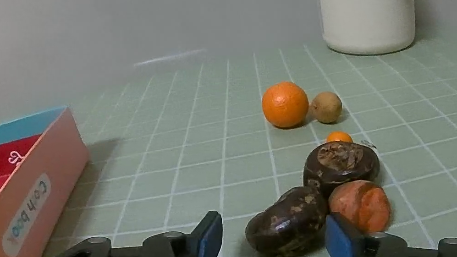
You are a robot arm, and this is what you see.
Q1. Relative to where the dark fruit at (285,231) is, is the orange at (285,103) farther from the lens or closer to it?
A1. farther

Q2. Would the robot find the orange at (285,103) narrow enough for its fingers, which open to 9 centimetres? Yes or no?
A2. Yes.

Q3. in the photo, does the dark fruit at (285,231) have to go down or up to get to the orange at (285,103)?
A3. up

